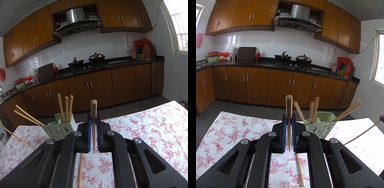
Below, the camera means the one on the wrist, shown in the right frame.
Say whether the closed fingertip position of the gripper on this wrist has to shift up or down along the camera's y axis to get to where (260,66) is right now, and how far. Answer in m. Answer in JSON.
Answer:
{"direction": "up", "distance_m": 0.449}

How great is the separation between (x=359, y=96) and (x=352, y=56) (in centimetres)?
104.9

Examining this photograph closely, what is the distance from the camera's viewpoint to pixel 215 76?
1.196 meters

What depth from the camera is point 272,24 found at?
117.4 cm

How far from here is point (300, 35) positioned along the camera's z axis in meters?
1.596

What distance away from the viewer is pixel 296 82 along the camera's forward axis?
4.735ft

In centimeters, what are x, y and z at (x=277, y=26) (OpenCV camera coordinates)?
(-25.4, -140.6, 146.5)

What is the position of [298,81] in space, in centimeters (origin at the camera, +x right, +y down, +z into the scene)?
(13.2, -20.9, 143.3)

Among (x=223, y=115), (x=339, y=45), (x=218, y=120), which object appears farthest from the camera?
(x=339, y=45)

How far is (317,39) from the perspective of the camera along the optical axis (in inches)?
64.43

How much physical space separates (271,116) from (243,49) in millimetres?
1465

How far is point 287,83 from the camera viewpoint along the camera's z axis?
4.695 feet

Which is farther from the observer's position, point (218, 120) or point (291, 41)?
point (291, 41)

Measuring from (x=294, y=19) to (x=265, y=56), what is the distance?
0.953m

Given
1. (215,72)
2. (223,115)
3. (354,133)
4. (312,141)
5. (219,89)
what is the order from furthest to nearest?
(219,89) → (215,72) → (354,133) → (223,115) → (312,141)

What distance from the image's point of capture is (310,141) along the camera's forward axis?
6.7 cm

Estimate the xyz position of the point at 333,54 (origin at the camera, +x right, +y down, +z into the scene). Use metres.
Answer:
(1.055, -0.968, 1.827)

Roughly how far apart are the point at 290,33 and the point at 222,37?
163.0 centimetres

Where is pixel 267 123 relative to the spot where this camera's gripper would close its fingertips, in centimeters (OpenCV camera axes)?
(-10.9, 11.2, 29.1)

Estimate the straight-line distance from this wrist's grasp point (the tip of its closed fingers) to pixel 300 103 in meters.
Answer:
1.518

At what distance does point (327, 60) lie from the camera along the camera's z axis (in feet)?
6.185

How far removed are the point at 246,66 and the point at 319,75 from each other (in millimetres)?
1193

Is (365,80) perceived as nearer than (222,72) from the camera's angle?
No

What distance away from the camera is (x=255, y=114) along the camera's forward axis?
4.513ft

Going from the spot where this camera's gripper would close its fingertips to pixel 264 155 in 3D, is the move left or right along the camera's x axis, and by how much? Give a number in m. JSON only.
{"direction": "left", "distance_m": 0.017}

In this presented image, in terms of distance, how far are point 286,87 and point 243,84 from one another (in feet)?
2.388
